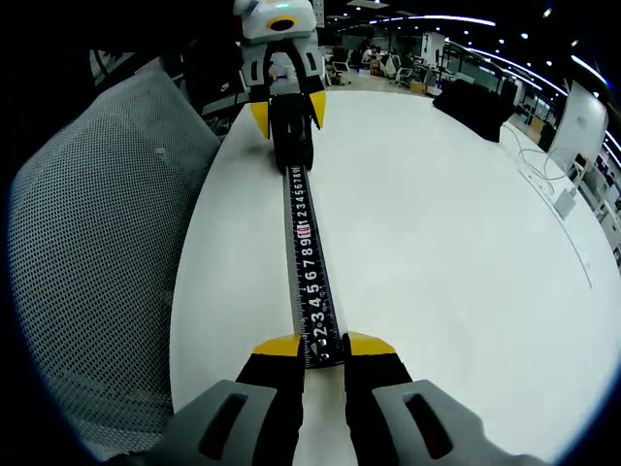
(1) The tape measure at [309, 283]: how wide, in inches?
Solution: approx. 1.0 inches
